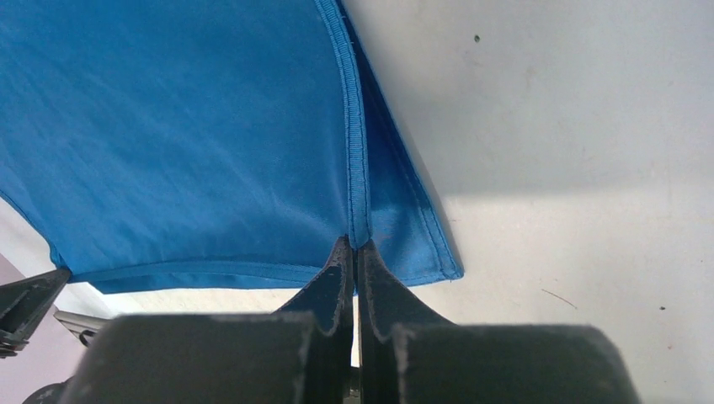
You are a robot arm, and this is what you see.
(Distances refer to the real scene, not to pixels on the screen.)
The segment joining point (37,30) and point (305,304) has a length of 24.1 cm.
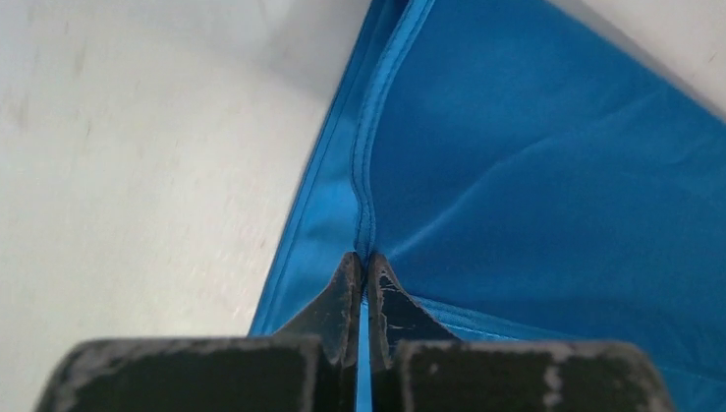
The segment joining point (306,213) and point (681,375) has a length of 34.3 cm.
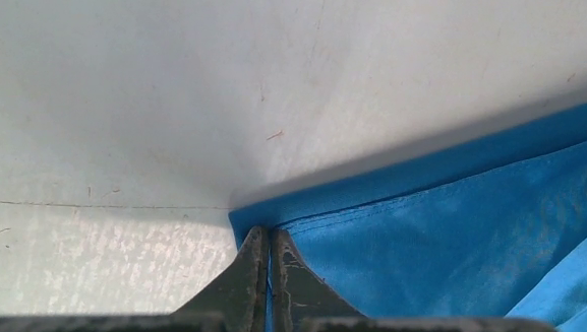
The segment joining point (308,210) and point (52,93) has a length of 8.8 cm.
